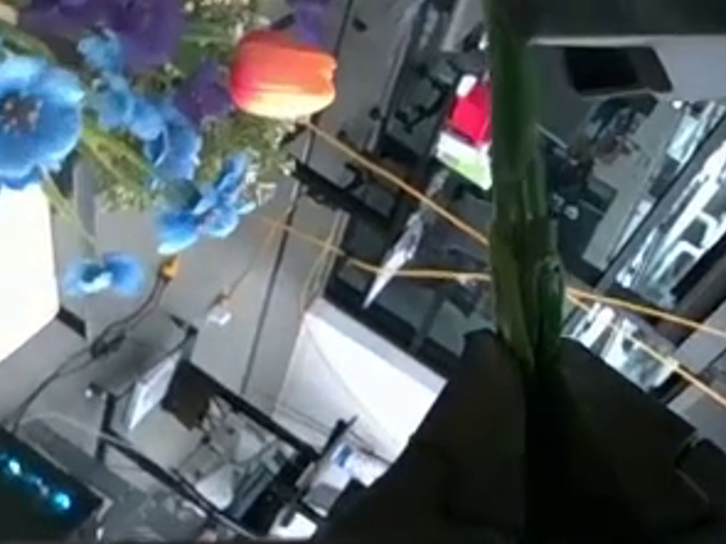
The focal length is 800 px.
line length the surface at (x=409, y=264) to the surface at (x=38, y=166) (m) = 3.2
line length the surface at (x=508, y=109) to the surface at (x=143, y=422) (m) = 3.9
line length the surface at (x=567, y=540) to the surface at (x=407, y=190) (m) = 2.8
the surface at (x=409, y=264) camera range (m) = 3.4
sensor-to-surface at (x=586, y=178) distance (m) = 4.4
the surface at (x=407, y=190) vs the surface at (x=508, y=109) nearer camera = surface at (x=508, y=109)
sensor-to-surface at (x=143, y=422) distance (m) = 3.8
